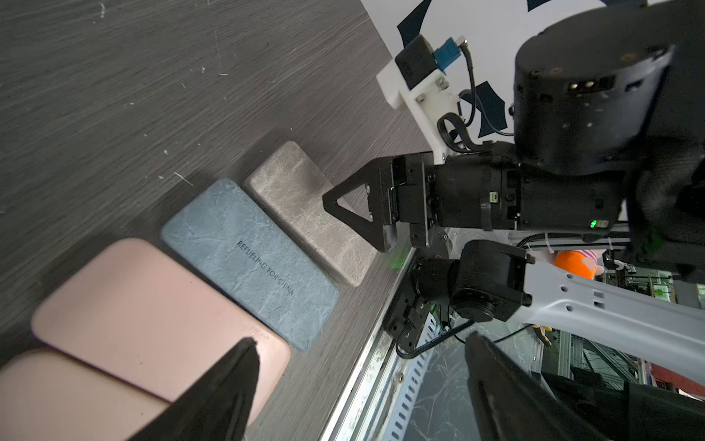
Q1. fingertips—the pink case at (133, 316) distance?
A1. 166 millimeters

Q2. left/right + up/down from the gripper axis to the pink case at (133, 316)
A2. left by 150 millimeters / down by 44 millimeters

